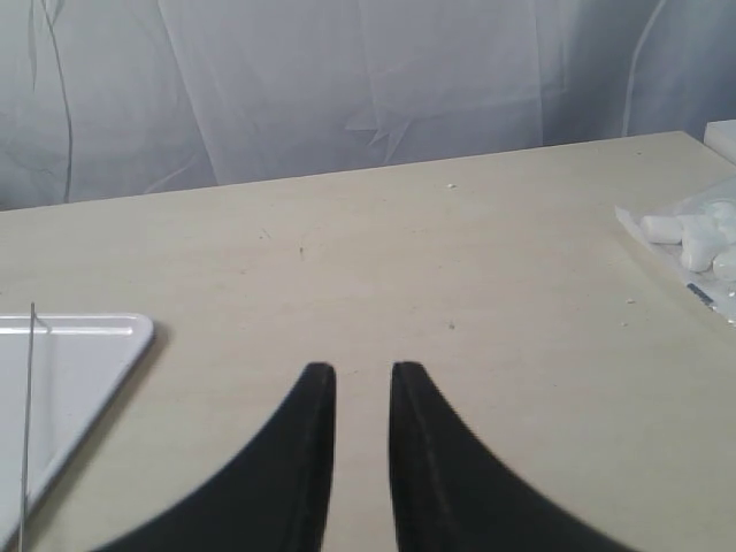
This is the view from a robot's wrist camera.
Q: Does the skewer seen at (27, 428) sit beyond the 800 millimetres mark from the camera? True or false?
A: false
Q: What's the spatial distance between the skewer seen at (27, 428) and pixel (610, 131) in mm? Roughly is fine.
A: 735 millimetres
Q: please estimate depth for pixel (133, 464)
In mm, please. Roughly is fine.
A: 346 millimetres
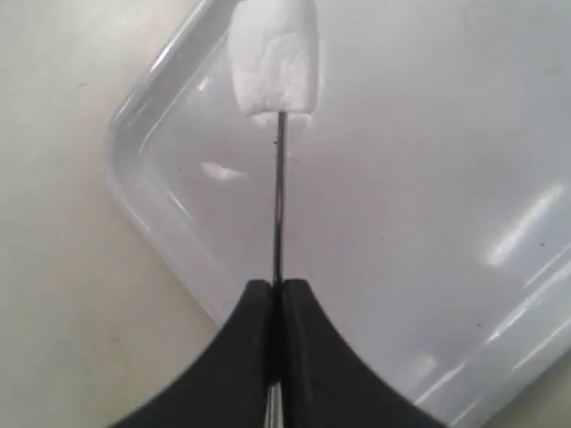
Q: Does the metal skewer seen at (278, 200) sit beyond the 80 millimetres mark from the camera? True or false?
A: true
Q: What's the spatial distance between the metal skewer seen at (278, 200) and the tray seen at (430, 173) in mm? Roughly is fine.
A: 63 millimetres
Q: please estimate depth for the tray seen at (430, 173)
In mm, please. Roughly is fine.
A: 178 millimetres
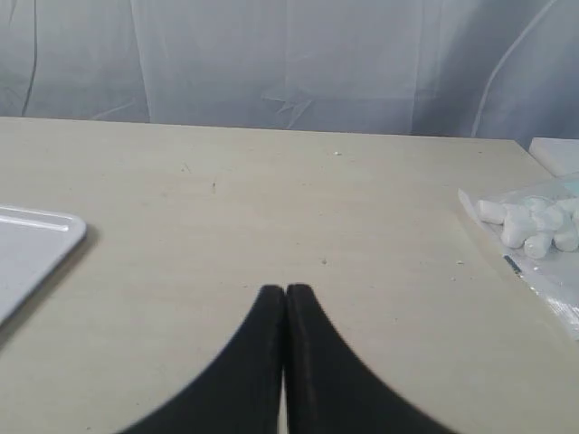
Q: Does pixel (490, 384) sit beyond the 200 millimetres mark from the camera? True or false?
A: true
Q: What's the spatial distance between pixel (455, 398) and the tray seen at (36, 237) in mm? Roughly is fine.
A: 387 millimetres
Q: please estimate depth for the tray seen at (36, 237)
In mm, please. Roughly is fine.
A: 429 millimetres
